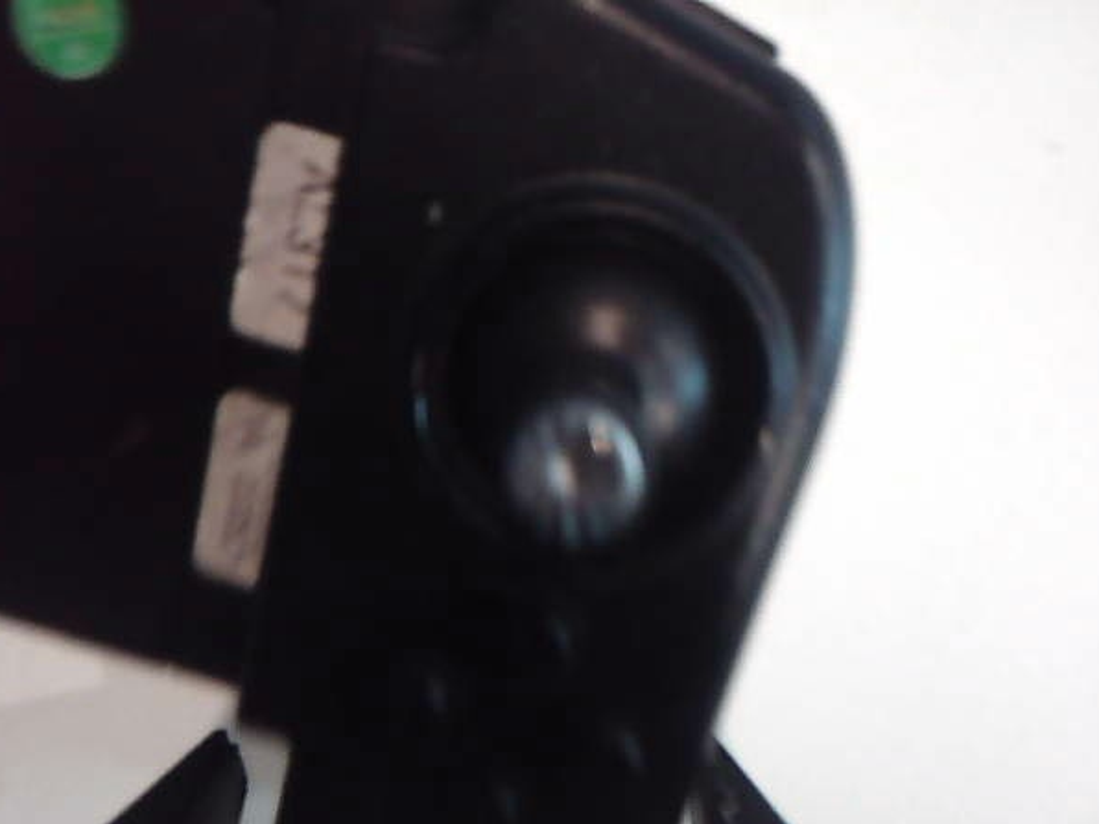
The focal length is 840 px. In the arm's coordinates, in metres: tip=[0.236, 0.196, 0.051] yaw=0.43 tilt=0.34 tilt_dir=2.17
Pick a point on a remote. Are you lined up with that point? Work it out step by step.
Remote: pixel (369, 275)
Spot straight below the gripper: (468, 766)
Error right in the image ≈ -0.007 m
Error up in the image ≈ 0.055 m
Image right, in the arm's axes = (cos(yaw), sin(yaw)) = (cos(0.43), sin(0.43)) = (0.909, 0.417)
Image up, in the arm's axes = (-sin(yaw), cos(yaw)) = (-0.417, 0.909)
Move = error right × image right + error up × image up = -0.007 × (0.909, 0.417) + 0.055 × (-0.417, 0.909) = (-0.029, 0.047) m
Goal = tip + move = (0.236, 0.196) + (-0.029, 0.047) = (0.207, 0.243) m
Length of the move = √((-0.029)² + 0.047²) = 0.055 m
Lined up (within 0.02 m)? 0.055 ≥ 0.02, so no
